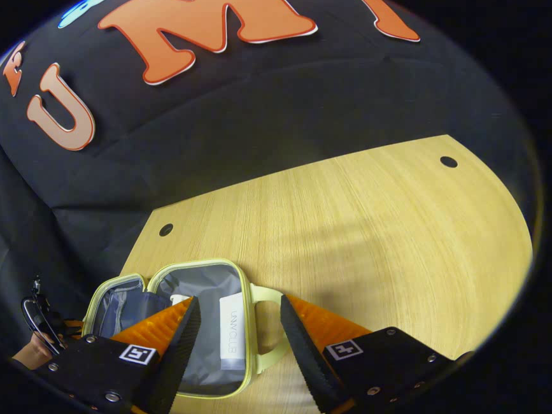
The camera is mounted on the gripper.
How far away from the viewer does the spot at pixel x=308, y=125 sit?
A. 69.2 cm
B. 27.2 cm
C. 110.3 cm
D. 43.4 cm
D
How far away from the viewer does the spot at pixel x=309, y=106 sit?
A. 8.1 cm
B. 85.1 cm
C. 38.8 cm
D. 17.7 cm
C
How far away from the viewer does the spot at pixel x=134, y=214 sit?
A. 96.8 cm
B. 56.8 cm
B
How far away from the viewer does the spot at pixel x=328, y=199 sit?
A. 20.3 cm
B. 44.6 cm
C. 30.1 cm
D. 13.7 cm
B
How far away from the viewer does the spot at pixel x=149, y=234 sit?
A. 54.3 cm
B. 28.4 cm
A
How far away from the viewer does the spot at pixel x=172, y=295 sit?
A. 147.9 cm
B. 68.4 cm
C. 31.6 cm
C
